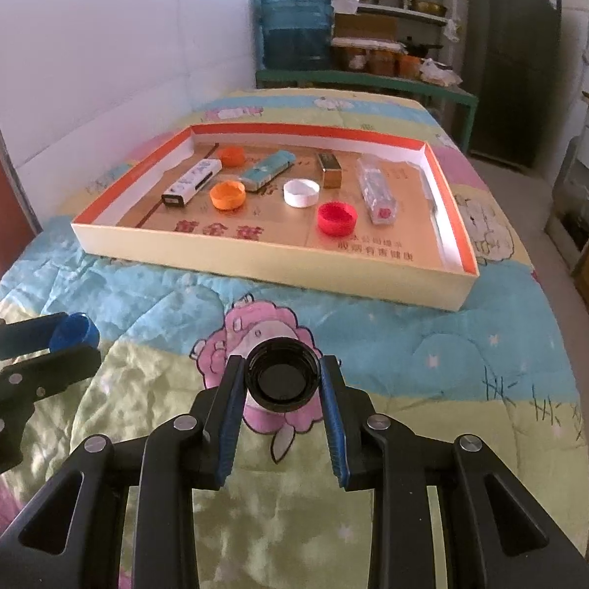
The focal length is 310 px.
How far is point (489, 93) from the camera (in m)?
1.318
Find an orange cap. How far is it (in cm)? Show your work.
Location: (228, 195)
Edge pixels: (210, 199), (245, 192)
Size in the image = √((245 - 210)² + (199 - 192)²) = 36 px
Actual size ≈ 3.1 cm
Depth = focal length × actual size / size in the image = 310 × 3.1 / 36 = 26.7 cm
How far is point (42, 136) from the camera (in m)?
0.241
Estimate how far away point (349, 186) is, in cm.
27.5
